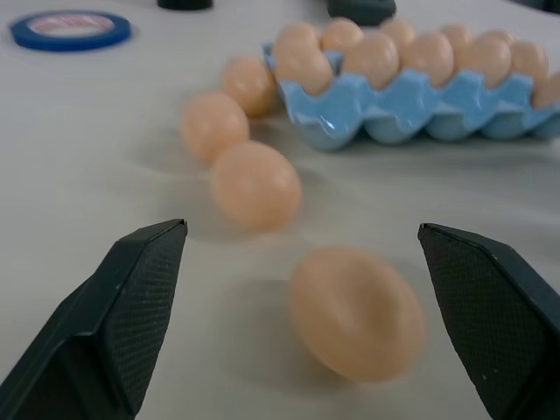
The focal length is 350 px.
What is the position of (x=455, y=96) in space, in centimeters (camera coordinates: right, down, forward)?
(12.6, -8.1, 24.3)

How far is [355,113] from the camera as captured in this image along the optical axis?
0.723 feet

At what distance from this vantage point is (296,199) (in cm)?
15.7

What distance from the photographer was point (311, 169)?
21.4 centimetres

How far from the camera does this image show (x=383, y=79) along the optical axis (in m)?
0.241

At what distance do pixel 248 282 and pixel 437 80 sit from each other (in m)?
0.204

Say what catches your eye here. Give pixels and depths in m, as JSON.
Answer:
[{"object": "egg", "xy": [355, 312], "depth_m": 0.104}]

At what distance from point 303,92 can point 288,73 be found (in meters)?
0.017

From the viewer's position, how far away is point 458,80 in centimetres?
24.5

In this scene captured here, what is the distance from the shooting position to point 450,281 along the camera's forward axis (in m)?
0.086

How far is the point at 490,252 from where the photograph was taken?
7.3cm

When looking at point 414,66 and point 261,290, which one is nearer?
point 261,290

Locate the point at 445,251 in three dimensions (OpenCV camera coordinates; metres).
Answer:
(0.043, 0.011, 0.089)

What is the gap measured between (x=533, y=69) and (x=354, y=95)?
154 mm

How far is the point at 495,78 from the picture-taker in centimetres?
25.0

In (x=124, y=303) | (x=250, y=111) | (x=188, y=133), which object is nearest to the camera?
(x=124, y=303)

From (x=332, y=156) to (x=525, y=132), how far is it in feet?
0.502

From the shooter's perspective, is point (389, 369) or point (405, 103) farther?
point (405, 103)
